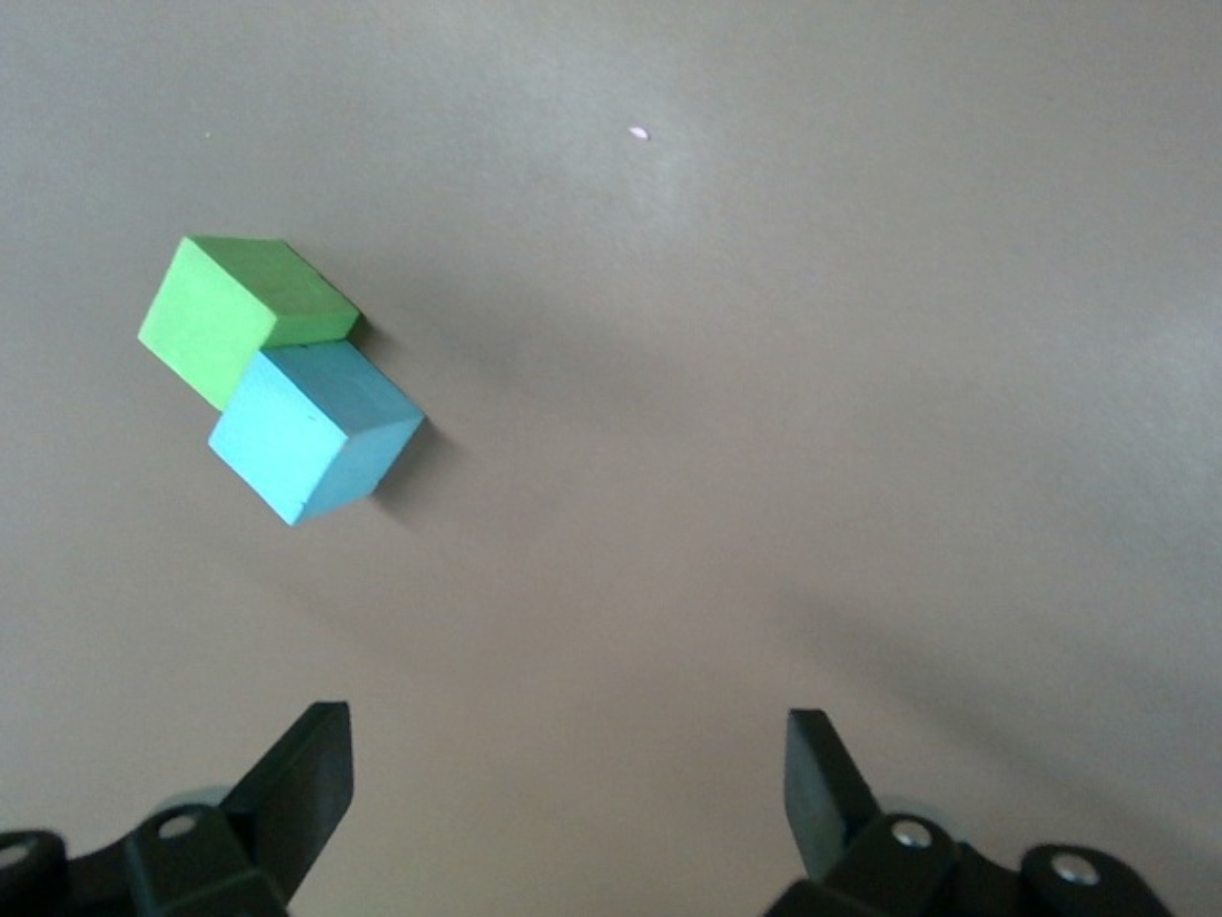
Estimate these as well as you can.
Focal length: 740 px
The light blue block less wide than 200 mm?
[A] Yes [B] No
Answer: [A] Yes
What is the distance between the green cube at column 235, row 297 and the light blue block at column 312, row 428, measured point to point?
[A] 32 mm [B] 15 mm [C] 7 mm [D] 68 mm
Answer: [D] 68 mm
